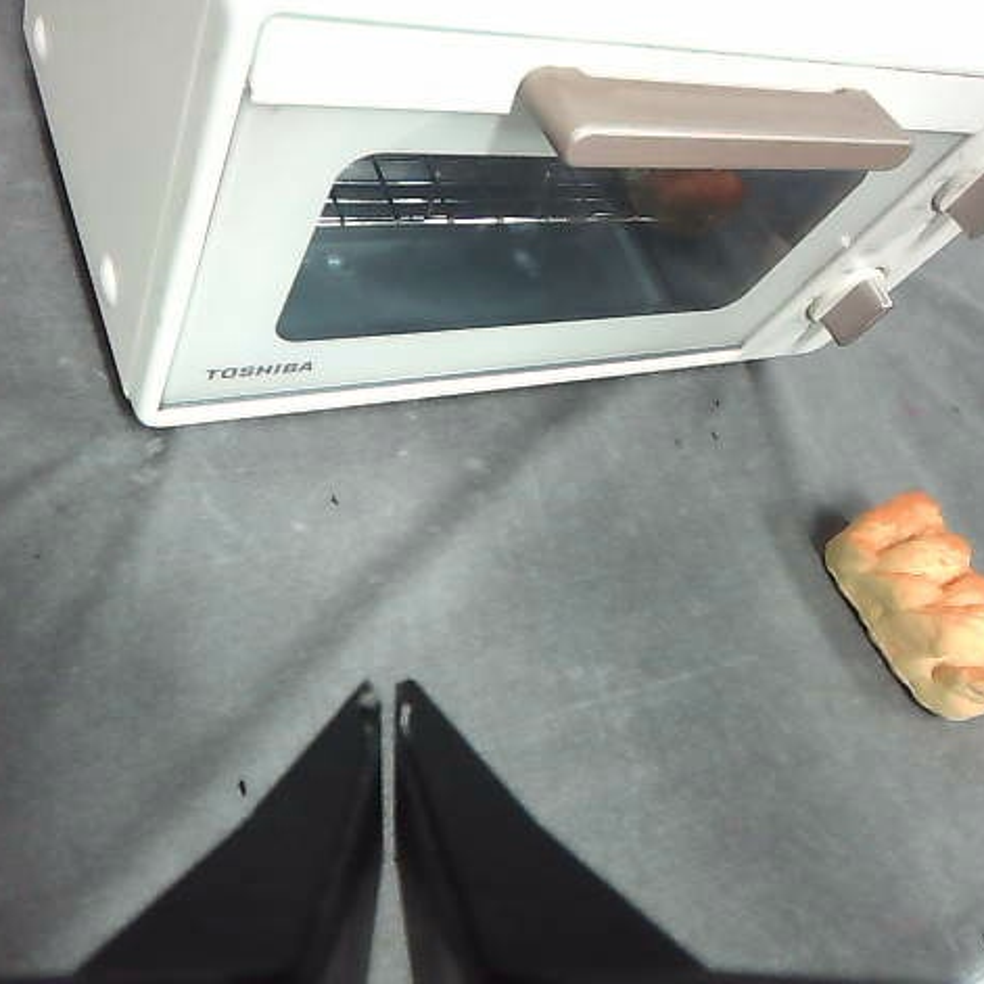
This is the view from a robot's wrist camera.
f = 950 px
Where does the handle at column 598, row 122 sit relative to the end effector, in its frame, along all three axes (inches)? Round it.

right by 2, up by 3, forward by 6

The gripper needs to line up with the bread at column 962, row 654; what side-to-side move does that take (inches)? Round it.

right by 10

Is the bread at column 962, row 654 beyond where the jaws end up after a 20 inches advance along their pointing direction? Return a boolean.

false

